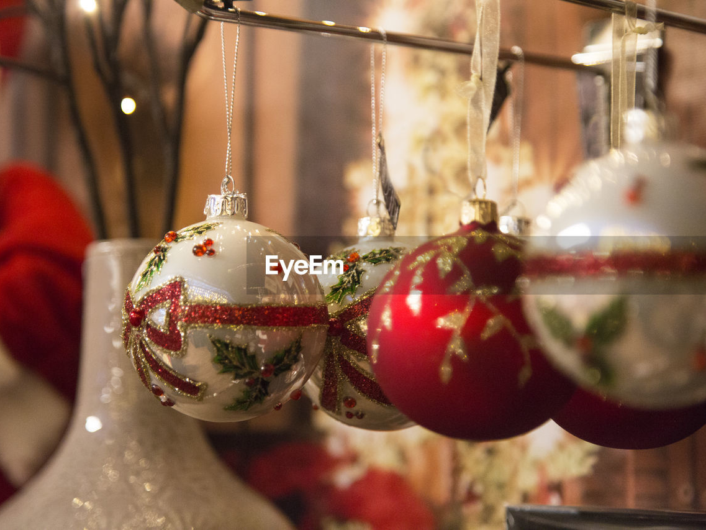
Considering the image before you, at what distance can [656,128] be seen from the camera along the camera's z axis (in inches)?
11.3

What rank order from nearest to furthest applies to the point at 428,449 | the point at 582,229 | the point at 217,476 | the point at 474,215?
the point at 582,229 → the point at 474,215 → the point at 217,476 → the point at 428,449

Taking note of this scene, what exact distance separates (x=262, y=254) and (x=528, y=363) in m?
0.18

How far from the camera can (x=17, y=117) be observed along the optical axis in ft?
4.73

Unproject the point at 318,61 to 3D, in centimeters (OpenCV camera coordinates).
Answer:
(-6, -34, 114)

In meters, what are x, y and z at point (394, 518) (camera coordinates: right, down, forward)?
(0.06, 0.39, 1.04)

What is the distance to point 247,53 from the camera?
1.18 metres

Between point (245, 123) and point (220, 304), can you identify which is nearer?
point (220, 304)

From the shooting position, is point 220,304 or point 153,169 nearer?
point 220,304

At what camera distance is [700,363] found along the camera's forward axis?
0.83 feet

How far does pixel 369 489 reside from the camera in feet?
3.46

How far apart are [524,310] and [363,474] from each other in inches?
31.7

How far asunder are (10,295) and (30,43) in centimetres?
66

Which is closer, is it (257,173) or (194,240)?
(194,240)

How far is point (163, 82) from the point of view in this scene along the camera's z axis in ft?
4.08

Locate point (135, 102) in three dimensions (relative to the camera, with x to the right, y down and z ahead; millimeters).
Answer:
(-404, -303, 1271)

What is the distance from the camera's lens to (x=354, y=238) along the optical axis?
41.7 inches

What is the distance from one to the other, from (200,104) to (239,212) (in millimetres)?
825

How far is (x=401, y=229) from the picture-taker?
40.6 inches

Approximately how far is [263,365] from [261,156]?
808mm

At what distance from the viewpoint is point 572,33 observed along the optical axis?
90cm

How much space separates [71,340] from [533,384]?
2.90ft

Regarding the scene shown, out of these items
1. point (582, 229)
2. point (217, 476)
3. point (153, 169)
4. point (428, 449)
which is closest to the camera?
point (582, 229)
